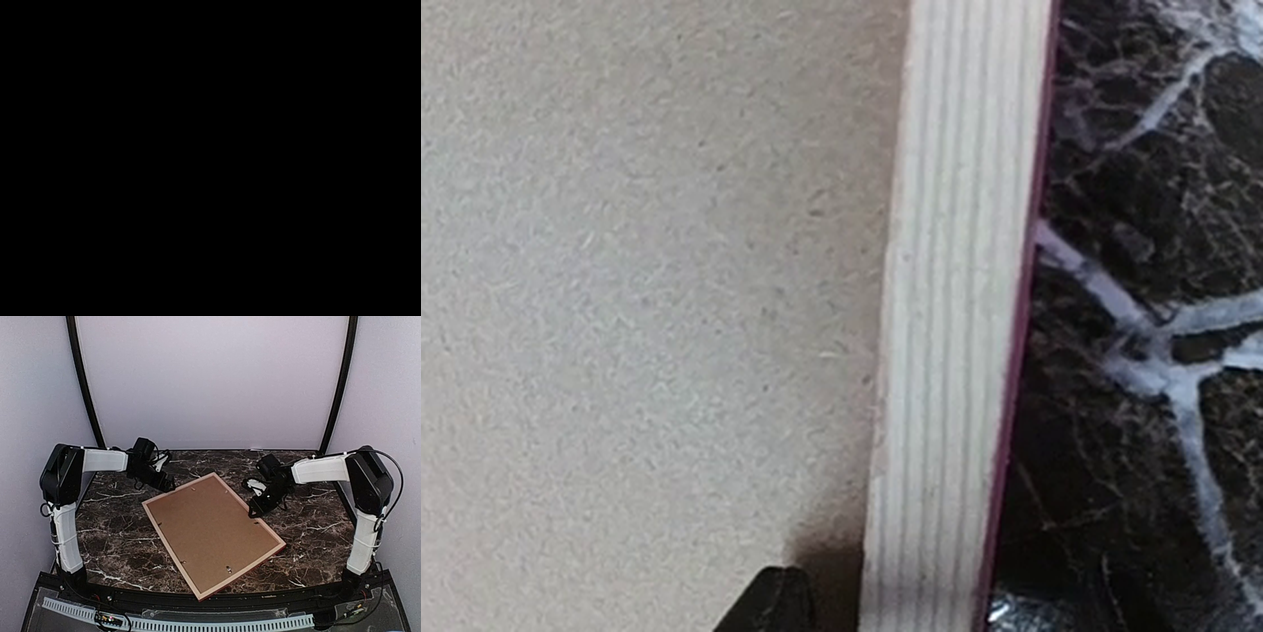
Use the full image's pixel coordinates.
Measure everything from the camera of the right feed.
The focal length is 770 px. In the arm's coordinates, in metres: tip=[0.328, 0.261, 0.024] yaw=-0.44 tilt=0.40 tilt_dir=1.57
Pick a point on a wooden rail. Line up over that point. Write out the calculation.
Wooden rail: at (973, 118)
Spot straight below the gripper: (944, 595)
Error right in the picture ≈ 0.004 m
Error up in the picture ≈ 0.063 m
Picture right, in the arm's axes = (cos(yaw), sin(yaw)) = (cos(-0.44), sin(-0.44)) = (0.905, -0.426)
Picture up, in the arm's axes = (-sin(yaw), cos(yaw)) = (0.426, 0.905)
Move = error right × picture right + error up × picture up = 0.004 × (0.905, -0.426) + 0.063 × (0.426, 0.905) = (0.030, 0.055) m
Target = tip + move = (0.328, 0.261) + (0.030, 0.055) = (0.358, 0.316) m
Length of the move = √(0.030² + 0.055²) = 0.063 m
Lined up already (within 0.02 m)? 0.063 ≥ 0.02, so no
